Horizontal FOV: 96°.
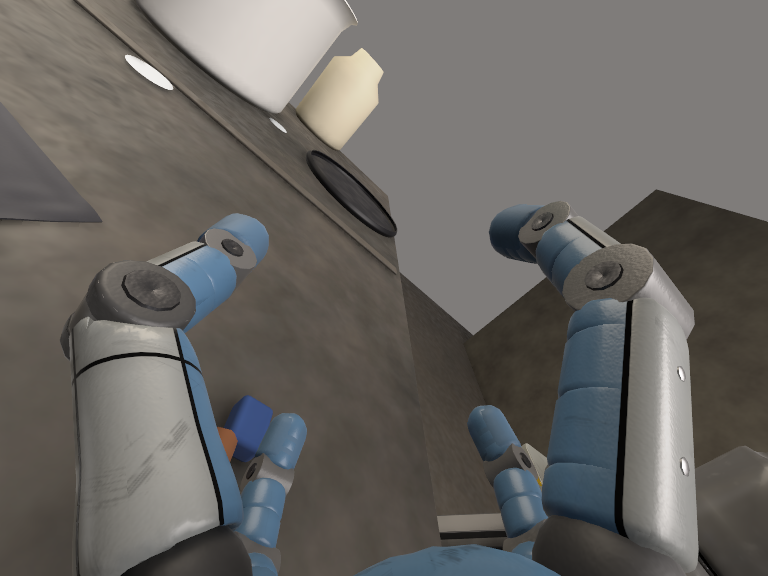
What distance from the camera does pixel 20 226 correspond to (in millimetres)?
220

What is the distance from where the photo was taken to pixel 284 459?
128 mm

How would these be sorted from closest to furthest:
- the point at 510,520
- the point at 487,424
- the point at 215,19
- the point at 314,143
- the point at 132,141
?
1. the point at 510,520
2. the point at 487,424
3. the point at 132,141
4. the point at 215,19
5. the point at 314,143

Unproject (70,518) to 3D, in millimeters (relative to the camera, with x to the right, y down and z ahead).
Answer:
(-132, 97, 148)

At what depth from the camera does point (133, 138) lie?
38.0 centimetres

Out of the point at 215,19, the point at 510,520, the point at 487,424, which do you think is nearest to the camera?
the point at 510,520

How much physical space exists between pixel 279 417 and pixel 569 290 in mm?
118

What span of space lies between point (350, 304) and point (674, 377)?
0.45m

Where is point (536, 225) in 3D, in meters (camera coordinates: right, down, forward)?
(0.037, -0.015, 0.085)

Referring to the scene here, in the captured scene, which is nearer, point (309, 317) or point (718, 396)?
point (309, 317)

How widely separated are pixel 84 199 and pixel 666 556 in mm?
362

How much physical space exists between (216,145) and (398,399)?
456 mm

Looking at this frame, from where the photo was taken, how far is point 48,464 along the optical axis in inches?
6.07

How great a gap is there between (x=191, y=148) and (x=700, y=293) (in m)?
2.84

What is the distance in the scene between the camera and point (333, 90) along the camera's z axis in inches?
44.14

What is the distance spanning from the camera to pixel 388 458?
12.57 inches

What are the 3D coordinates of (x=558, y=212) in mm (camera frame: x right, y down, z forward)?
(41, -18, 82)

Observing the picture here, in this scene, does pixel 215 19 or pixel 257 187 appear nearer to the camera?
pixel 257 187

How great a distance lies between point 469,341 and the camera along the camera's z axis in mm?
3650

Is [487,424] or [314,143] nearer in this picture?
[487,424]

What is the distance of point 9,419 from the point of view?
155 mm

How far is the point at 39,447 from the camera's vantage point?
156 mm

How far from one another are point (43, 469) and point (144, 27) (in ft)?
2.75
